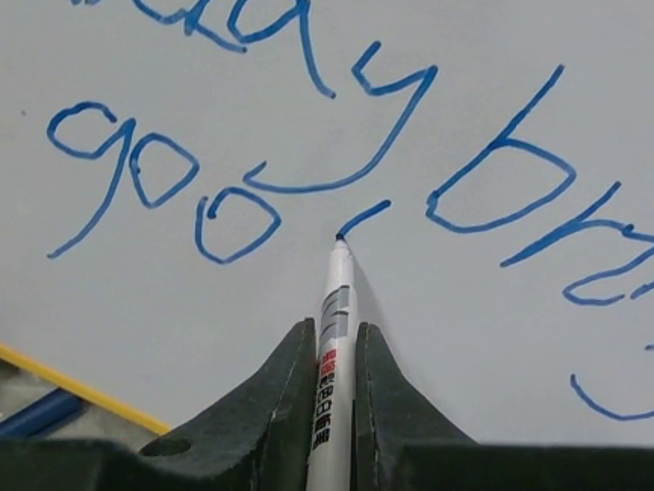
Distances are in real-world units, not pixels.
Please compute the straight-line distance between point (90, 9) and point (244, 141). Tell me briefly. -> It's about 2.4 in.
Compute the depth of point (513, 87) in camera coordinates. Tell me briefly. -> It's about 6.8 in away.
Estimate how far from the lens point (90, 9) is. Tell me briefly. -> Close to 7.5 in.
